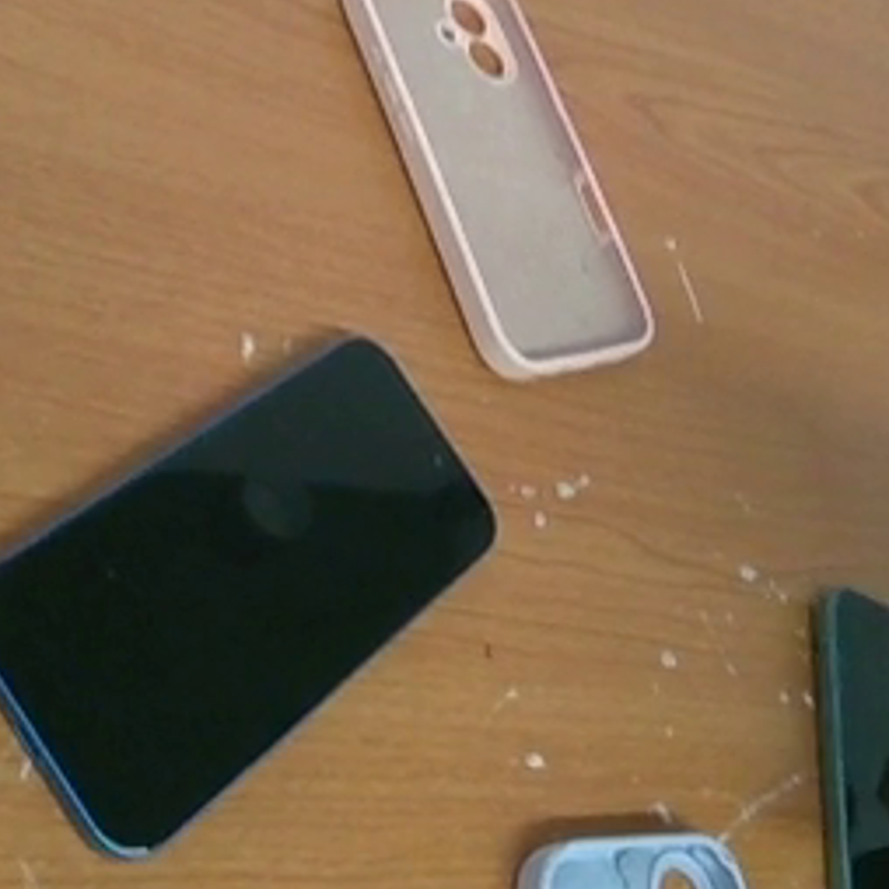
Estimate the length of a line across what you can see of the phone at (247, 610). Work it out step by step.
Real size ≈ 7.0 cm
Endpoints: (147, 465), (314, 707)
Size in the image = sqrt((314 - 147)^2 + (707 - 465)^2) = 294 px
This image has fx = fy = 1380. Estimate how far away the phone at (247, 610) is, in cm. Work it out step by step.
Distance = focal length * real size / size in the image = 1380 * 7.0 / 294 = 32.9 cm
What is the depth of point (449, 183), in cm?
44.5
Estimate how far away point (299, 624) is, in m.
0.334
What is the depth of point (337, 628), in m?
0.340
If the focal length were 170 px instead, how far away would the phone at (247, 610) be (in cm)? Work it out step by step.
Distance = focal length * real size / size in the image = 170 * 7.0 / 294 = 4.0 cm
